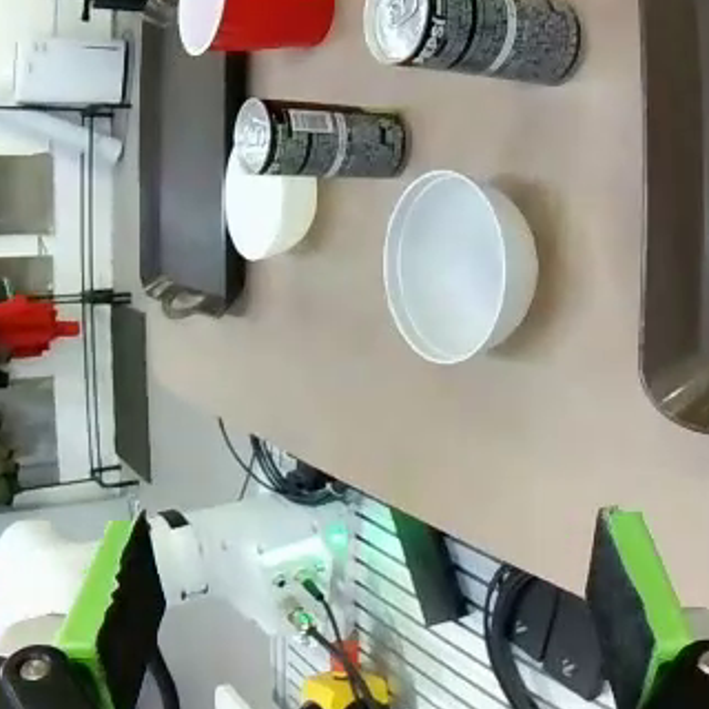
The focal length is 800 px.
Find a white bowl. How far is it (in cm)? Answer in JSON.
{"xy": [457, 258], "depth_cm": 50.3}
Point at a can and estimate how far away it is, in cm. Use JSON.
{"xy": [428, 18], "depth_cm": 35.7}
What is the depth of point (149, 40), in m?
0.977
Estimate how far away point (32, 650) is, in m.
0.099
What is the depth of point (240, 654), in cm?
322.6
